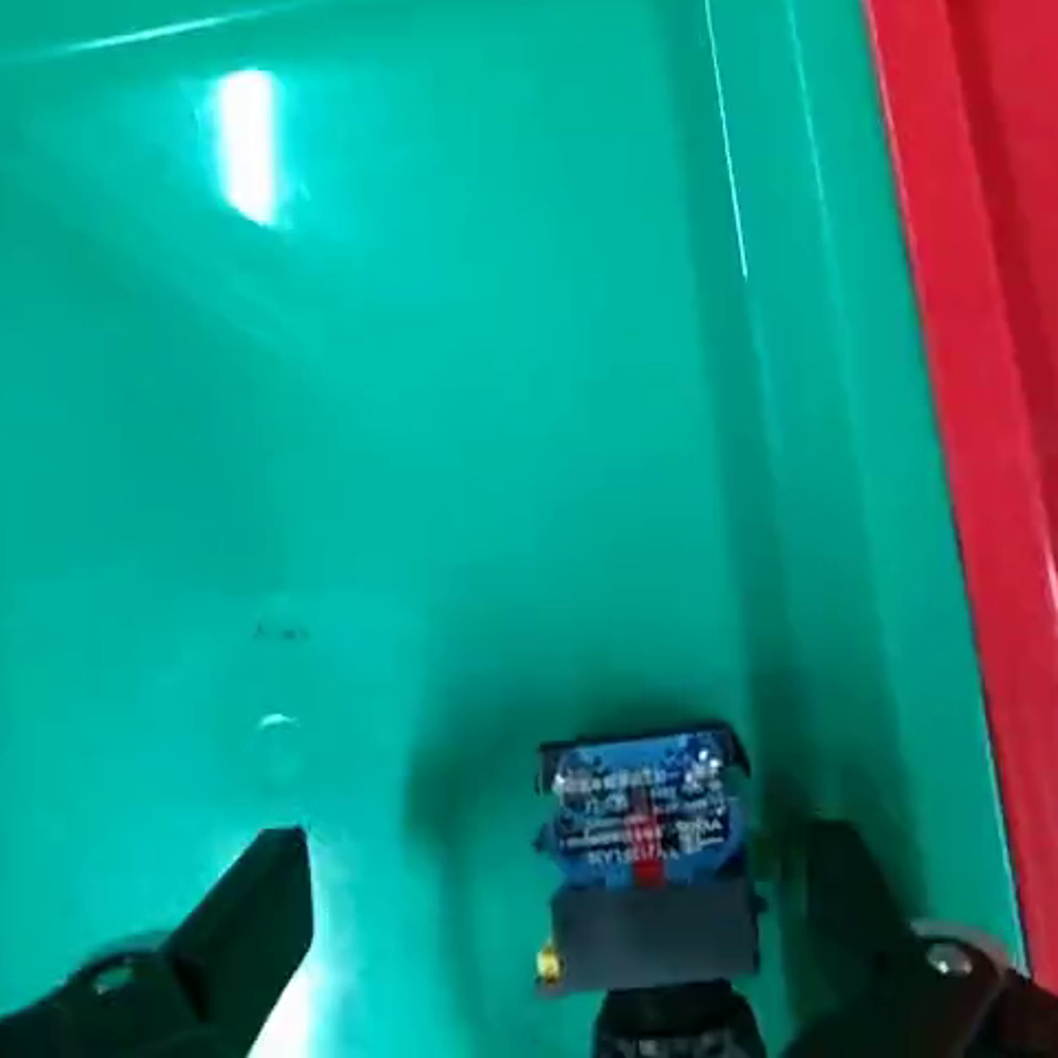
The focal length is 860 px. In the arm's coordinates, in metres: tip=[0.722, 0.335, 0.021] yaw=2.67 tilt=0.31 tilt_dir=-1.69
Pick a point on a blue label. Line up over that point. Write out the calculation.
Blue label: at (644, 847)
Going straight down, the gripper lands at: (566, 831)
Offset right in the image: about 0.015 m
Offset up in the image: about 0.001 m
Image right, in the arm's axes = (cos(yaw), sin(yaw)) = (cos(2.67), sin(2.67)) = (-0.891, 0.454)
Image up, in the arm's axes = (-sin(yaw), cos(yaw)) = (-0.454, -0.891)
Move = offset right * image right + offset up * image up = 0.015 * (-0.891, 0.454) + 0.001 * (-0.454, -0.891) = (-0.014, 0.006) m
New position = tip + move = (0.722, 0.335) + (-0.014, 0.006) = (0.708, 0.341) m
Length of the move = sqrt((-0.014)^2 + 0.006^2) = 0.015 m
Lined up to begin with (within 0.02 m)? 0.015 < 0.02, so yes
